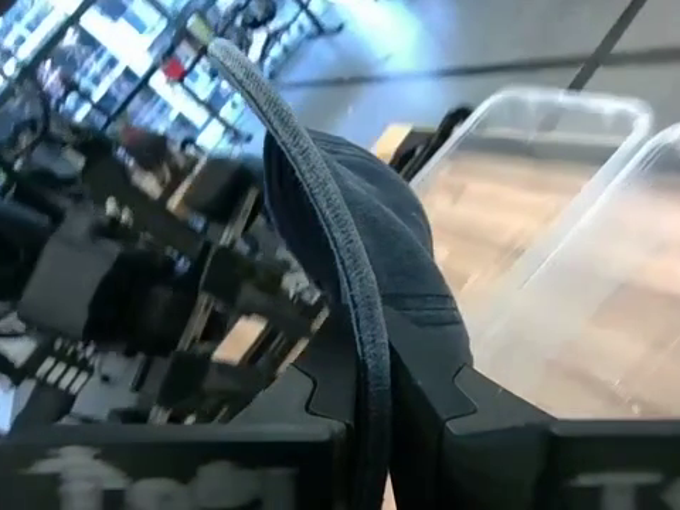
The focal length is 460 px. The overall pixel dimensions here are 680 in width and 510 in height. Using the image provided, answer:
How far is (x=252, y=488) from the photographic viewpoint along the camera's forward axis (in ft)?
0.121

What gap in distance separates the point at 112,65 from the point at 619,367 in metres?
4.317

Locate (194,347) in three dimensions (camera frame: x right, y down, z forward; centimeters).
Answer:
(-7.9, 5.1, 24.9)

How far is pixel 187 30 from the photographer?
4026 millimetres

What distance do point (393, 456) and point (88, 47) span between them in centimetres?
450.6

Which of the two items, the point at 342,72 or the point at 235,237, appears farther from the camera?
the point at 342,72

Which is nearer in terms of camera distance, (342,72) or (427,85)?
(427,85)

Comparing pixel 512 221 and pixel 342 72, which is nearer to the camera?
pixel 512 221

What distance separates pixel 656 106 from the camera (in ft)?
5.357

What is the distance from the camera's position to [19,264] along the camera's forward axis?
0.753ft

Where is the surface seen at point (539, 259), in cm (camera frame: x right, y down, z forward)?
(22.5, 0.6, 52.6)

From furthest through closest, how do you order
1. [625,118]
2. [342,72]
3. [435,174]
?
[342,72] > [435,174] > [625,118]

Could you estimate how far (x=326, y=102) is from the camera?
143.14 inches

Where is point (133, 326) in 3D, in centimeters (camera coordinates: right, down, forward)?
(-10.7, 3.7, 23.7)

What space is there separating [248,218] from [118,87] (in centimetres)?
418.0

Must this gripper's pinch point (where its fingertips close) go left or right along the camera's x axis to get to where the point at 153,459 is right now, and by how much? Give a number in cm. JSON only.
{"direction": "left", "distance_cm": 2.2}

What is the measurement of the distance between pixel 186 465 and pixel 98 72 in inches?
175.12

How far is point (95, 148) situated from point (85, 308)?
385 mm

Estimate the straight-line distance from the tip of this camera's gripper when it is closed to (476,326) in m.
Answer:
0.449

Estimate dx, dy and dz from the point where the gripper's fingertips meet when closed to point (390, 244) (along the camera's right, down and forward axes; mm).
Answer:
(5, -21, 11)

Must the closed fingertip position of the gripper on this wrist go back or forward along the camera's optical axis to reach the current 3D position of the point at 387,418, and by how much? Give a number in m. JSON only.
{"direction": "back", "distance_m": 0.031}

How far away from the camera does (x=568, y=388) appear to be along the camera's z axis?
42.6 centimetres

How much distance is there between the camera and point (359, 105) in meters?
3.209

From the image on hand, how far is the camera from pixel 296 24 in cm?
449.8

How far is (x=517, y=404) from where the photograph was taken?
6.3 centimetres

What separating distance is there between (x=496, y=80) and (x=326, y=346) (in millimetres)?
2536

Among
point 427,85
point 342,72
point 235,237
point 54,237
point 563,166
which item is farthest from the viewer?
point 342,72
